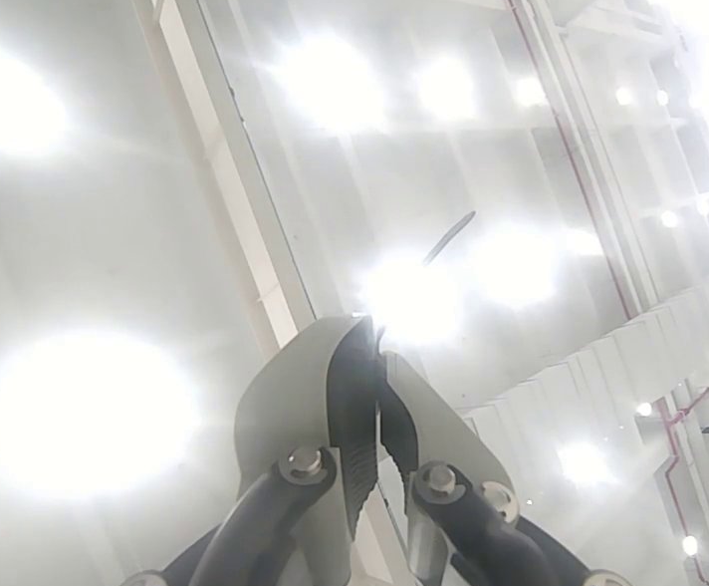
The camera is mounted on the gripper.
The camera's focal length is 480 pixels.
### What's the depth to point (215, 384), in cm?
522.5 cm

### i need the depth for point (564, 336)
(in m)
6.519 m

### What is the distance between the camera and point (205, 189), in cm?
555.7 cm

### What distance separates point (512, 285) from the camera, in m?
6.315 m

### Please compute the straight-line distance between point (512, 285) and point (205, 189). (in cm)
395.4 cm

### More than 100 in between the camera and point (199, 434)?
Yes

